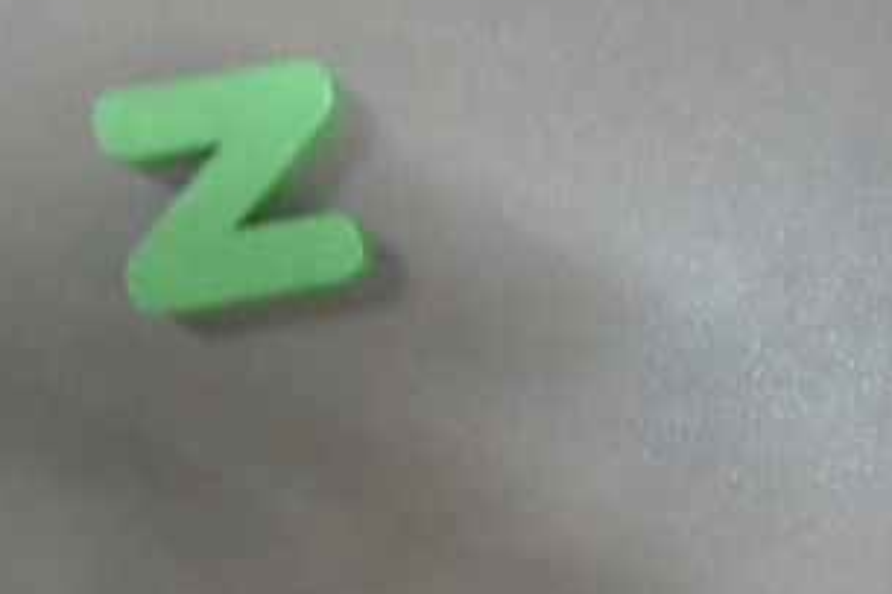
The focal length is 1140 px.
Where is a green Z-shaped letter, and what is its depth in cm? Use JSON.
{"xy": [232, 194], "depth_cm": 14.6}
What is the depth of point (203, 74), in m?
0.152
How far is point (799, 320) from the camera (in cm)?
15.8
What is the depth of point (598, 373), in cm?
15.7
